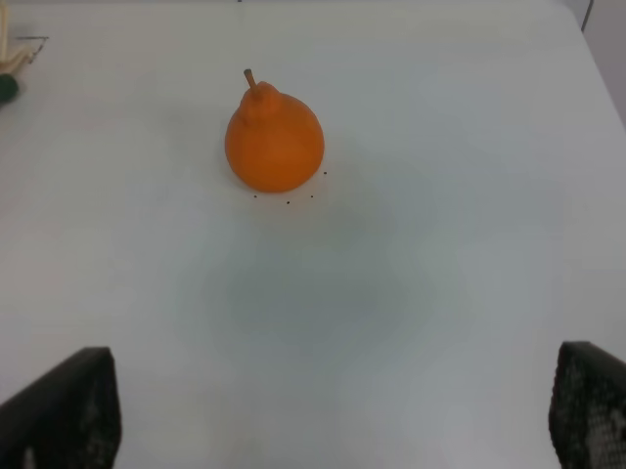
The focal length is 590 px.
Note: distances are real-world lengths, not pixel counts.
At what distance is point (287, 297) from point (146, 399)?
117 millimetres

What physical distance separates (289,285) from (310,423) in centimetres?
10.6

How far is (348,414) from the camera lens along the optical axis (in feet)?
1.235

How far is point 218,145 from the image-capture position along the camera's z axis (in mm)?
545

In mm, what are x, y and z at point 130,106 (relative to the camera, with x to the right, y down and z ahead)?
(-178, -124, 580)

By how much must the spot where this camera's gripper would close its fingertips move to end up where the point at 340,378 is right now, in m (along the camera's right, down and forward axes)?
(0.014, 0.064, 0.272)

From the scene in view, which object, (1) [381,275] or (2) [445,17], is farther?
(2) [445,17]

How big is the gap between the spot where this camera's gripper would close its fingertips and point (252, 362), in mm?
289

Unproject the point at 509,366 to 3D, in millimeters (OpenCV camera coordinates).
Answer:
(128, 87, 396)

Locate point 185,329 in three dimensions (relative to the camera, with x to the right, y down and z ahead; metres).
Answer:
(-0.091, 0.066, 0.418)

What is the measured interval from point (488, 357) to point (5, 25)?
1.678 ft

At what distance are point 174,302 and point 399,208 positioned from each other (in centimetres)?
19.4

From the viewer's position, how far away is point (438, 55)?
0.635 meters

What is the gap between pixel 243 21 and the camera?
681mm

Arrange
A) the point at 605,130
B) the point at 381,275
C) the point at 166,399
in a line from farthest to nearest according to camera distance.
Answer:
the point at 605,130, the point at 381,275, the point at 166,399

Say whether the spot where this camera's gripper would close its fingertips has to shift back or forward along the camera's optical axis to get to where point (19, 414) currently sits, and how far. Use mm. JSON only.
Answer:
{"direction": "back", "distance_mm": 30}

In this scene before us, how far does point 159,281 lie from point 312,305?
11.6 cm

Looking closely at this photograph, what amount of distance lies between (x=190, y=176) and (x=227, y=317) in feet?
0.496

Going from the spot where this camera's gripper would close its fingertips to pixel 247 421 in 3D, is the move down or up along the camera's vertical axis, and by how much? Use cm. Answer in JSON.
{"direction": "down", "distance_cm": 8.7}

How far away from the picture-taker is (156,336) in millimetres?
415

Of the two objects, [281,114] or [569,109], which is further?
[569,109]

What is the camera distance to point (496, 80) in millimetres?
604

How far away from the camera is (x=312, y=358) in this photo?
0.402 metres

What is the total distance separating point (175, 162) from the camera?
530 millimetres

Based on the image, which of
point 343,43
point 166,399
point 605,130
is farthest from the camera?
point 343,43

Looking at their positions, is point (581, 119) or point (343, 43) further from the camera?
point (343, 43)

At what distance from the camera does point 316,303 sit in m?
0.430
